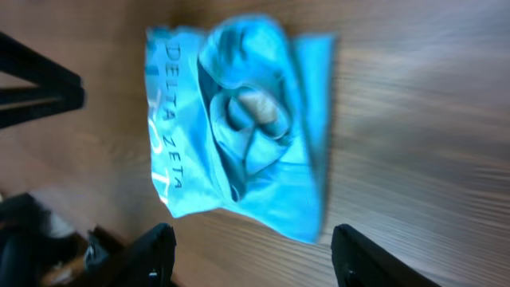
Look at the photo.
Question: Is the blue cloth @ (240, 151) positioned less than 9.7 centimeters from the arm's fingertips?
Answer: No.

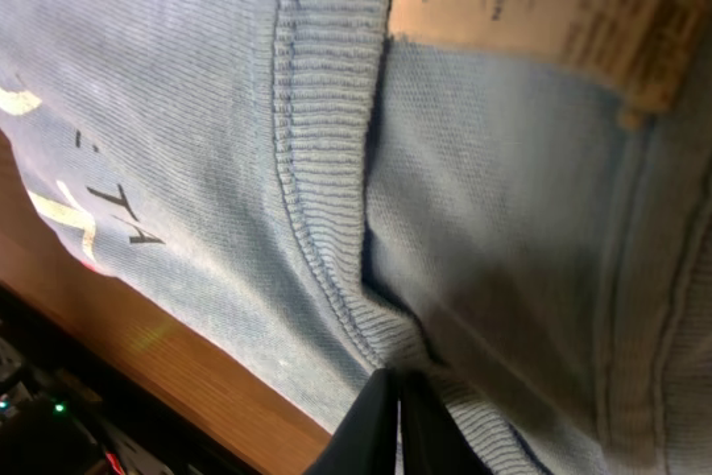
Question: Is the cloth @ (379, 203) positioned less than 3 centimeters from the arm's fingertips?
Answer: No.

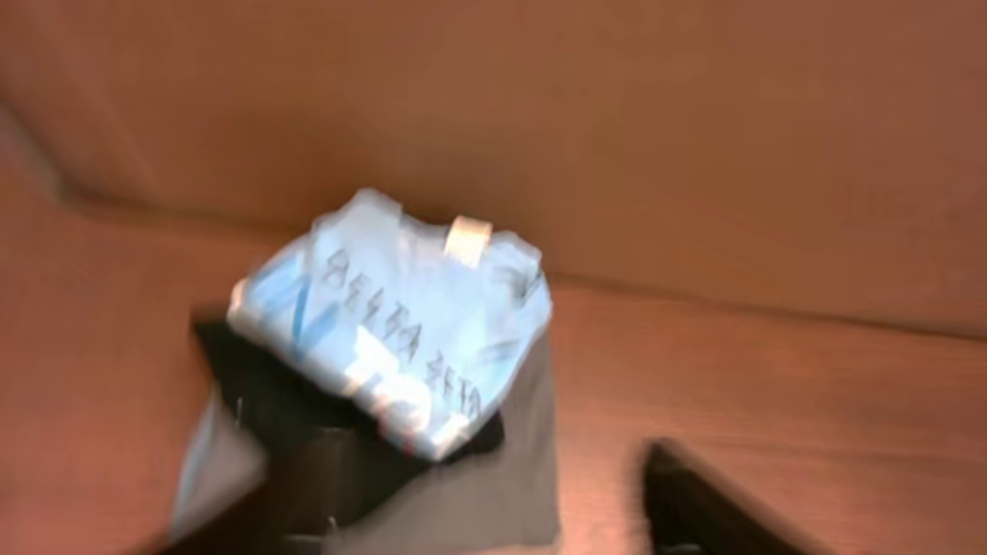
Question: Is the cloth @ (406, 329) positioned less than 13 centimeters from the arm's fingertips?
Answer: No.

